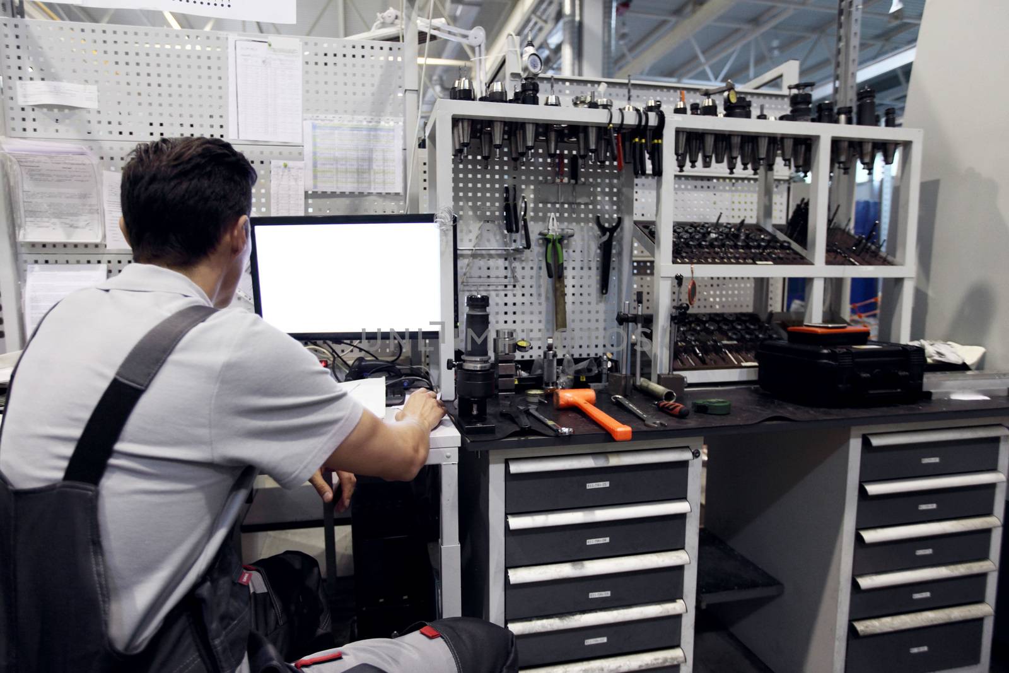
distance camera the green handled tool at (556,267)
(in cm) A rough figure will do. about 196 centimetres
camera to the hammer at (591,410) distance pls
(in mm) about 1537 millimetres
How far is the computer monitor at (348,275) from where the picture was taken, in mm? about 1765 millimetres
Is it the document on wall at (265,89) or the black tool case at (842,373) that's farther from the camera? the document on wall
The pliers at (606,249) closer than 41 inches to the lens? nope
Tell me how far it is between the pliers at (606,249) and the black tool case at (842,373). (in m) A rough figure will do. about 0.71 metres
